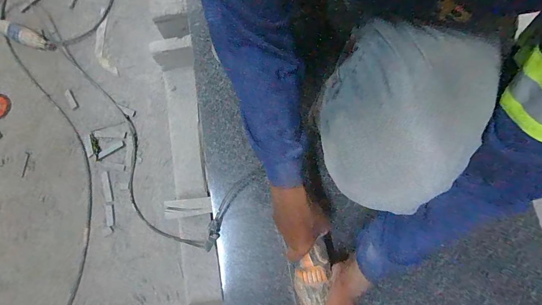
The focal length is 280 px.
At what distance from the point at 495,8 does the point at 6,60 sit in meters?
1.143

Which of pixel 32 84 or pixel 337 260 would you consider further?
pixel 32 84

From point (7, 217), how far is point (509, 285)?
45.37 inches

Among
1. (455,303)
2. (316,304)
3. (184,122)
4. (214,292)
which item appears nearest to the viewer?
(316,304)

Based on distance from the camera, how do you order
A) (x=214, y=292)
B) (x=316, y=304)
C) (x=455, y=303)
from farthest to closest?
(x=214, y=292) > (x=455, y=303) > (x=316, y=304)

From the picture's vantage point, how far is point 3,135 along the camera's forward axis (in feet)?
2.506

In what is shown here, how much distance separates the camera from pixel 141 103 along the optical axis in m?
0.793

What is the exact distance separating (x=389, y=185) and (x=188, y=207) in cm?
52.3

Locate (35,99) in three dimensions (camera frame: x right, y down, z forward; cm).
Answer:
(-71.5, -16.0, 80.8)

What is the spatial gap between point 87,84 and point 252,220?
0.642 metres

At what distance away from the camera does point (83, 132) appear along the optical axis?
30.31 inches

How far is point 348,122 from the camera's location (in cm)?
23.2

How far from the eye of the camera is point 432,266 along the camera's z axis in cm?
57.1

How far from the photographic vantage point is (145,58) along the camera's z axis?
808 millimetres

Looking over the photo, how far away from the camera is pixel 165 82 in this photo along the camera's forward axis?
78.1 cm

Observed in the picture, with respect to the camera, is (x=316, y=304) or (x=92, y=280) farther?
(x=92, y=280)

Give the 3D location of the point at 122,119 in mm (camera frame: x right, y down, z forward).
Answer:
(-430, -96, 787)

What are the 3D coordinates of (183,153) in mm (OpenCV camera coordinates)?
(-242, 1, 761)

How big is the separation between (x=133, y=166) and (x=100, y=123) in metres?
0.165

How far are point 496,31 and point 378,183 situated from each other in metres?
0.146

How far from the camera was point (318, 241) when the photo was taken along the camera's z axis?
482 millimetres

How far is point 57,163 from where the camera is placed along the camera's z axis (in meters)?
0.749
